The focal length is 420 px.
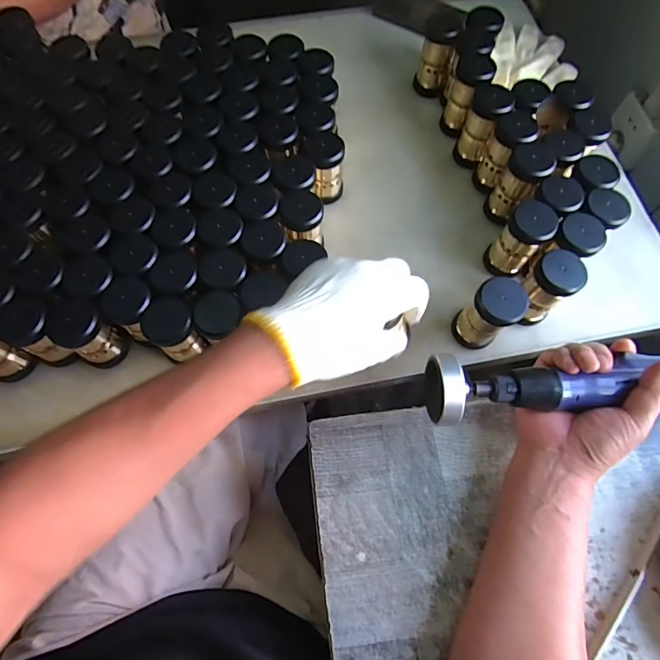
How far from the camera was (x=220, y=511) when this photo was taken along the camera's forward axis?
472 mm

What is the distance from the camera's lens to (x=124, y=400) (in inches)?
11.34

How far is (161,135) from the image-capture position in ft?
1.522

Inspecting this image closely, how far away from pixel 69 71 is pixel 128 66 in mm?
69

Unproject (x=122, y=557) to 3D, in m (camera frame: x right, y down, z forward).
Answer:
(-0.213, 0.233, 0.427)

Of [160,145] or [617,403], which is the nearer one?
[617,403]

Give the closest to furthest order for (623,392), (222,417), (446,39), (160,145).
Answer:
(222,417) < (623,392) < (160,145) < (446,39)

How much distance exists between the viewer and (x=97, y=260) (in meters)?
0.401

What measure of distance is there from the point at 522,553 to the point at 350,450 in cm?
16.4

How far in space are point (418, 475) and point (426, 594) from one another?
0.097 metres

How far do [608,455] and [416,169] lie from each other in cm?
38.9

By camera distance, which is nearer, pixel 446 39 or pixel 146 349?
pixel 146 349

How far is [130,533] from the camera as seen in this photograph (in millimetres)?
438

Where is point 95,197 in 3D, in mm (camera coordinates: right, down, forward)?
(-244, -138, 432)

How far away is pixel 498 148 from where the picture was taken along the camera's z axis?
1.555ft

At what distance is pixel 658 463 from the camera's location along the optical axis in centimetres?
40.1

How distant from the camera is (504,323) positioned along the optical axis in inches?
14.85

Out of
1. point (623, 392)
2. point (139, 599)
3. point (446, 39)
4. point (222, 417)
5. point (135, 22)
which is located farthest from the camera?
point (135, 22)

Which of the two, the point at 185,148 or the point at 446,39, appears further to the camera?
the point at 446,39

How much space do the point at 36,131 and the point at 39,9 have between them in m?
0.331

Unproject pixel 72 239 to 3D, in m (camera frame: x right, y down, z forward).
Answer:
(-0.253, -0.089, 0.409)

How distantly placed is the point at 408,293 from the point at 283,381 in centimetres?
13.4

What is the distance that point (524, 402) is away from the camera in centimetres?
35.8
